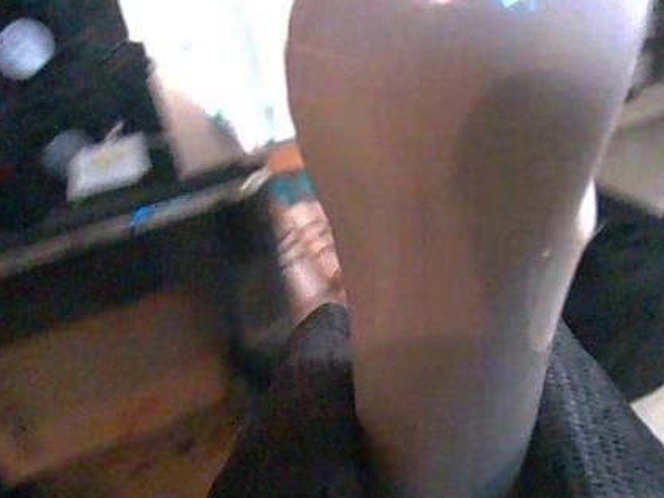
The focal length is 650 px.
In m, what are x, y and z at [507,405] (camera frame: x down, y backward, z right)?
(0.015, -0.061, 0.017)

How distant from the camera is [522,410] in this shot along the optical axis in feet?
0.21

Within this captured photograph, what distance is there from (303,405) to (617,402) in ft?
0.11

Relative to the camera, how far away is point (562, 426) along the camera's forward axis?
6.6 centimetres

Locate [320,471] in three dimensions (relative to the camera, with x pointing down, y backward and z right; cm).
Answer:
(2.3, -6.4, -0.1)

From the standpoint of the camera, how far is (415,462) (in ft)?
0.21

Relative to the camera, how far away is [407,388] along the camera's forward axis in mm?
61

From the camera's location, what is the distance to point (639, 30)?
66 millimetres

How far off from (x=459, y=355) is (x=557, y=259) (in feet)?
0.04

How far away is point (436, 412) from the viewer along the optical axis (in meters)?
0.06

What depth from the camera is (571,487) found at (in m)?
0.06

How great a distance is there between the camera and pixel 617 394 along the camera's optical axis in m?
0.07

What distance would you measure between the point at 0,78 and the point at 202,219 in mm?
411

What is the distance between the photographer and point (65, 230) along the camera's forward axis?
0.46m

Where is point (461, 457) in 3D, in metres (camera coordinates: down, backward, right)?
(0.021, -0.063, 0.013)
